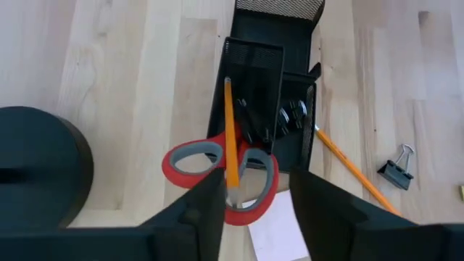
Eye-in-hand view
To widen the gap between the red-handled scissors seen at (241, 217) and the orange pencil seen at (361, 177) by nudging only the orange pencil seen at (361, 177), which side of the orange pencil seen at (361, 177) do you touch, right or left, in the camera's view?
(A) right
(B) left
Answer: (B)
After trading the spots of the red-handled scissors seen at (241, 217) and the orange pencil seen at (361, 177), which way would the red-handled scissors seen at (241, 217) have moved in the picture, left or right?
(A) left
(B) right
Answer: (B)
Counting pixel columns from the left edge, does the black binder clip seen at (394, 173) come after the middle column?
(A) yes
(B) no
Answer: (A)
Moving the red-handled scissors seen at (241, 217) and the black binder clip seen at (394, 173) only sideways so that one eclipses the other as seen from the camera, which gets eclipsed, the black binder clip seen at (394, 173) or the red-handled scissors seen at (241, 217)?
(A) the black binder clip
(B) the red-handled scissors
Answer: (A)
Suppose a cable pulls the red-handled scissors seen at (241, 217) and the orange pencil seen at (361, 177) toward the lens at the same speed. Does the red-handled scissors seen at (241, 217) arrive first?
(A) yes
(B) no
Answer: (A)
